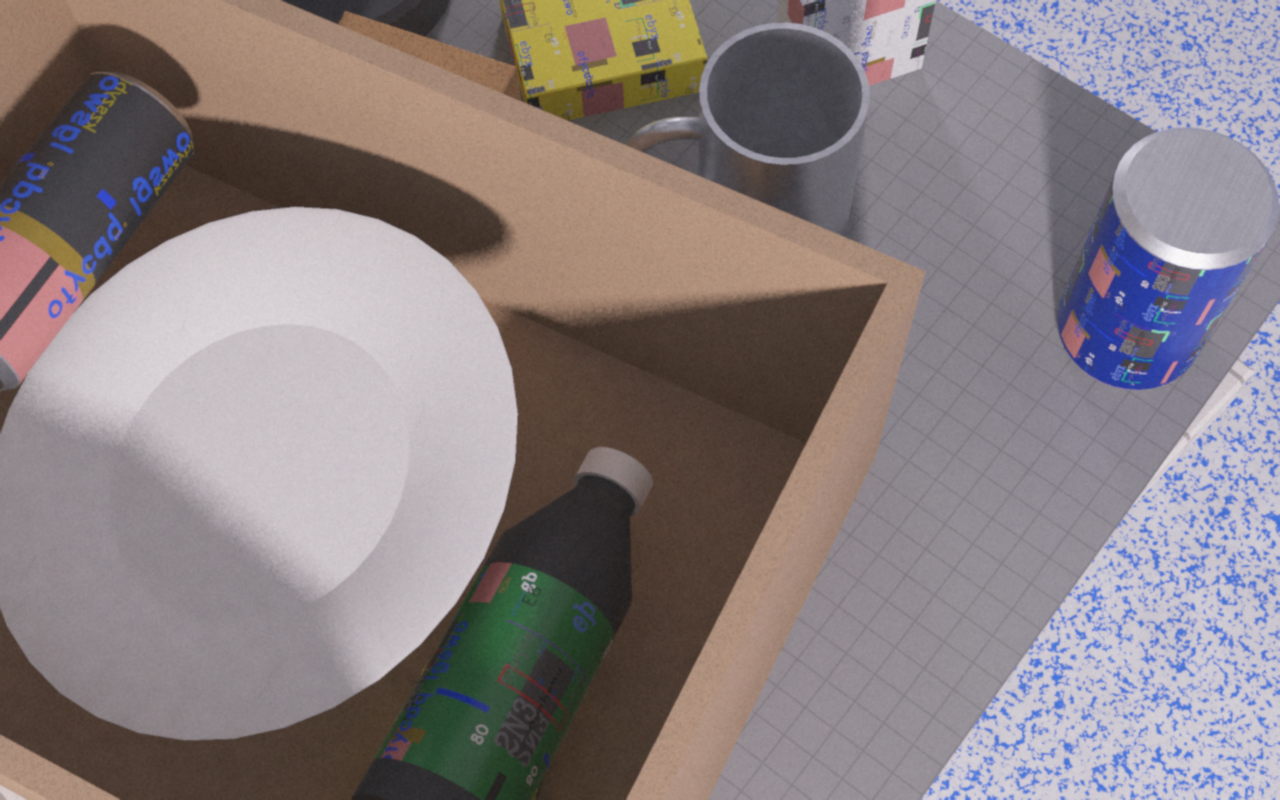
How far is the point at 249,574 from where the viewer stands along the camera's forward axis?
660 millimetres

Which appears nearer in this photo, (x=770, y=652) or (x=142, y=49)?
(x=770, y=652)

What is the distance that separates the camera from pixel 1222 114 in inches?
76.26

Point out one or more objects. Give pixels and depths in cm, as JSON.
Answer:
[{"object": "plate", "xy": [253, 473], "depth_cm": 67.7}, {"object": "mug", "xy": [778, 116], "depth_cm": 80.3}]

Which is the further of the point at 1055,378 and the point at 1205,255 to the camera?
the point at 1055,378

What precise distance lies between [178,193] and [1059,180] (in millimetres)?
426

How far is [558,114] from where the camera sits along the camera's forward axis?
2.793ft

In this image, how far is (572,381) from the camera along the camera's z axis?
79.6 cm

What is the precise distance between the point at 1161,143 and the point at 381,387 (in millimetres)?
329

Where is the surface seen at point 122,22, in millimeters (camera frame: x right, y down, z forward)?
(-221, -162, 743)

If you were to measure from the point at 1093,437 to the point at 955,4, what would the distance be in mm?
1322

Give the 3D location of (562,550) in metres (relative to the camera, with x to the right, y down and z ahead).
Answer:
(-0.030, 0.058, 0.669)

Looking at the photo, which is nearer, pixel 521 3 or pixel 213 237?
pixel 213 237

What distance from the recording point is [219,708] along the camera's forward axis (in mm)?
629

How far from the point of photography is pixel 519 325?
808mm

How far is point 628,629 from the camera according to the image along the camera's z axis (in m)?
0.746

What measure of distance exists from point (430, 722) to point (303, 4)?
1.274 ft

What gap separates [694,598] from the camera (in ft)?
2.465
